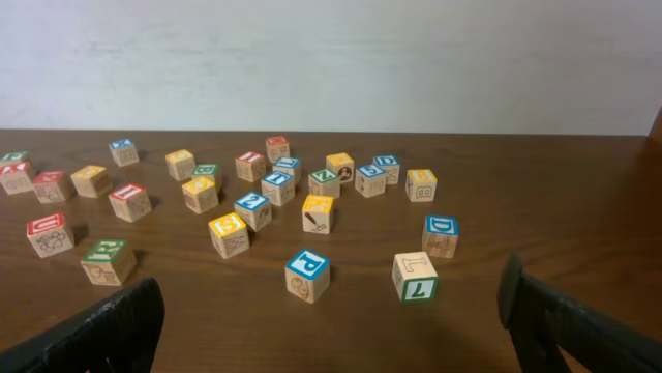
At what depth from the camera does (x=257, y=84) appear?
57.9cm

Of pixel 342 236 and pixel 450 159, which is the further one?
pixel 450 159

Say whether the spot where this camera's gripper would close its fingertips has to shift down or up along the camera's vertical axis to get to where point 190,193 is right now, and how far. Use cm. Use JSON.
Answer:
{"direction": "up", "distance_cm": 2.5}

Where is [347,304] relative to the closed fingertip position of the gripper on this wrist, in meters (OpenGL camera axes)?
(0.017, -0.069, -0.198)

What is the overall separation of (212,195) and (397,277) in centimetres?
24.0

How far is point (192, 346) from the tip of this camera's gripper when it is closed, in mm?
215

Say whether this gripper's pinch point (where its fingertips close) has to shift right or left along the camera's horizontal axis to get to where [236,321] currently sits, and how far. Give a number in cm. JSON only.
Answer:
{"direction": "left", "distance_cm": 7.6}

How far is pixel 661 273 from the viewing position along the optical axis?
0.322 metres

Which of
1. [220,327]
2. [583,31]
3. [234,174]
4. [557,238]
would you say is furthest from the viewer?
[583,31]

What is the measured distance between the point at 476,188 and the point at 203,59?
0.474 meters

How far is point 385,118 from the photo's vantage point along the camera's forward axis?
23.78 inches

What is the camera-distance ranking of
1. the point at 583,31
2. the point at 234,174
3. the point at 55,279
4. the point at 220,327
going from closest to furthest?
the point at 220,327, the point at 55,279, the point at 234,174, the point at 583,31

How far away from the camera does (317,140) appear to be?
0.585m

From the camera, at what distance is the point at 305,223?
1.209 feet

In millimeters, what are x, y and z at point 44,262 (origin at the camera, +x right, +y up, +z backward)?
(-287, -79, -337)

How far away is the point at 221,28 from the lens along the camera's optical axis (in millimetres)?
534

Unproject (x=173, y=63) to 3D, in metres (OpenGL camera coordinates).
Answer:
(-0.262, 0.205, -0.564)

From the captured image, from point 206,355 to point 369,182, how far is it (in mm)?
259

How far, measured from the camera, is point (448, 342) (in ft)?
0.856

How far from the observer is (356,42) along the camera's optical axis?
53.8 cm

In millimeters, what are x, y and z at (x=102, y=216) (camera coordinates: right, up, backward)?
(-271, -37, -401)

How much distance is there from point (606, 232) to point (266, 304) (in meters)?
0.378

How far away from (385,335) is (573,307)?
8.52 inches

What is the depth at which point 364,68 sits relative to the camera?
0.560 meters

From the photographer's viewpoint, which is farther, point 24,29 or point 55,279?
point 24,29

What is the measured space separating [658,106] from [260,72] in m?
0.689

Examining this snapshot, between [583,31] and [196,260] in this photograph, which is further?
[583,31]
